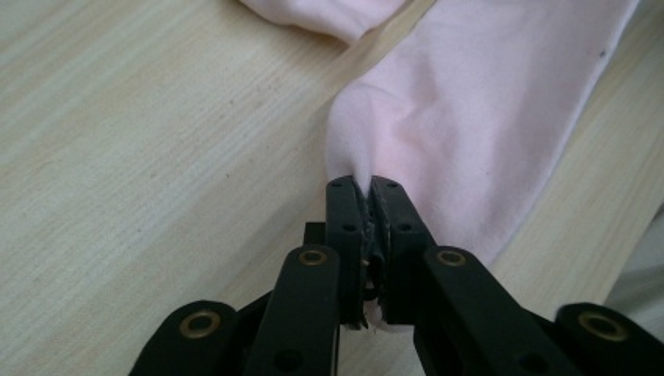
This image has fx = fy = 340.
[INFO] true distance the surface at x=356, y=271 to the surface at x=292, y=268: 1.6 cm
[INFO] true distance the surface at x=644, y=159 to the surface at x=602, y=223: 3.9 cm
[INFO] true distance the surface at x=533, y=237 to the surface at x=129, y=113: 15.8 cm
[INFO] estimated depth of the surface at x=356, y=271: 7.6 cm
[INFO] lens-to-surface at x=292, y=268 distance: 6.8 cm
